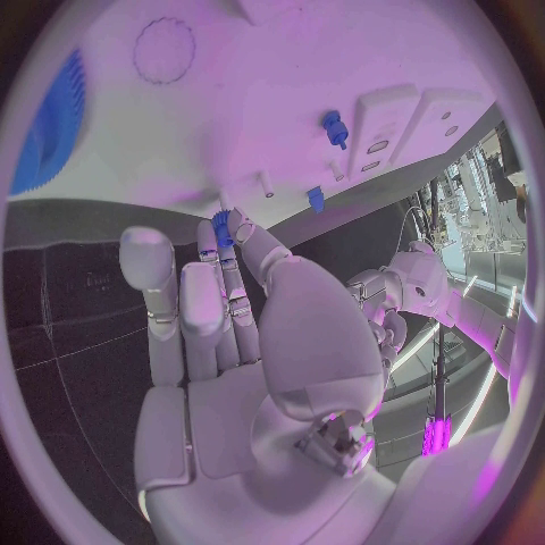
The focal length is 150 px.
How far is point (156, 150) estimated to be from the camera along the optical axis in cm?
6.3

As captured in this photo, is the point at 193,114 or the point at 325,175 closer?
the point at 193,114

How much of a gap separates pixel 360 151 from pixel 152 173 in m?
0.176

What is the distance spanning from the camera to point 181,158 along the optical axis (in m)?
0.078

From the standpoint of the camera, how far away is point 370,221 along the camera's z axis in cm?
55.5

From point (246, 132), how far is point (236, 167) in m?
0.031

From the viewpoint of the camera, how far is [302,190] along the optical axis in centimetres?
18.8

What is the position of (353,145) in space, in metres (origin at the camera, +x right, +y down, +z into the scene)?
(0.082, -0.096, 0.113)

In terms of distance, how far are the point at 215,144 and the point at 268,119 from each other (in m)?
0.036

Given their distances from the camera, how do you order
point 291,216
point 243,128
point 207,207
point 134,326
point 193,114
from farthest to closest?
point 134,326
point 291,216
point 207,207
point 243,128
point 193,114

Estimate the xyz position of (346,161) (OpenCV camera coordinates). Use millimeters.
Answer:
(91, -101, 145)

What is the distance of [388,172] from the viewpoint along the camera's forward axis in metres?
0.186

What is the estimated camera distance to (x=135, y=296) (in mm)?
483

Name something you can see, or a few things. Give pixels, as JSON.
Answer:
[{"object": "blue toothed gear", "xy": [51, 126]}]

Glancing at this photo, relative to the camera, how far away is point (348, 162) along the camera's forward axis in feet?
0.480

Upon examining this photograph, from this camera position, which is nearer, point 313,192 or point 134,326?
point 313,192

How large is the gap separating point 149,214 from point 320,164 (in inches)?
6.84

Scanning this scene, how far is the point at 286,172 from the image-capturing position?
0.456ft
